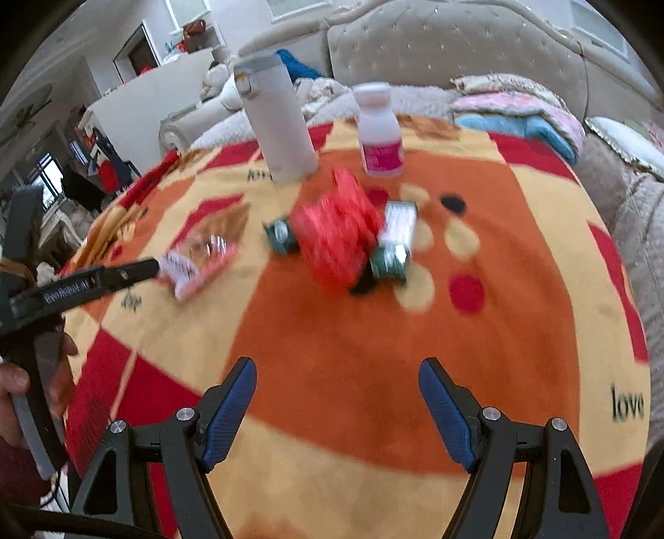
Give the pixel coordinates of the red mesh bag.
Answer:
(336, 240)

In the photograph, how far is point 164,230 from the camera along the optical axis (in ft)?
1.098

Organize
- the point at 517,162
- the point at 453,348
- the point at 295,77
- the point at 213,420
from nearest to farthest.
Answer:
the point at 213,420, the point at 453,348, the point at 517,162, the point at 295,77

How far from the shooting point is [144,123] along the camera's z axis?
1.138 metres

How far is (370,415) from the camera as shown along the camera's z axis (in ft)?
0.418

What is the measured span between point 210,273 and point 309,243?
0.119 metres

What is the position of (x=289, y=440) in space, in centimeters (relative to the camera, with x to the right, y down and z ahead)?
(-2.6, 10.0, 12.6)

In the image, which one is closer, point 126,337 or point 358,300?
point 358,300

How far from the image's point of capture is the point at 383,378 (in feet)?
0.461

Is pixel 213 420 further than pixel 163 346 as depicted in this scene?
No

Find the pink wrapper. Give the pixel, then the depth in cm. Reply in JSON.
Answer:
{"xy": [198, 261], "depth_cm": 21.6}

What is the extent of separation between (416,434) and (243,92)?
0.334 m

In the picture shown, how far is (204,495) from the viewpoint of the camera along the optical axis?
36 millimetres

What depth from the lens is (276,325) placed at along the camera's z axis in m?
0.182

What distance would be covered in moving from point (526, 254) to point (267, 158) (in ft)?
0.980

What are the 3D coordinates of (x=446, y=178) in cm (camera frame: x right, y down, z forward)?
(12.5, -10.4, 25.2)

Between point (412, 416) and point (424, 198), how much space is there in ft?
0.638

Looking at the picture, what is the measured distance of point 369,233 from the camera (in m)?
0.176

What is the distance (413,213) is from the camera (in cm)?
19.4
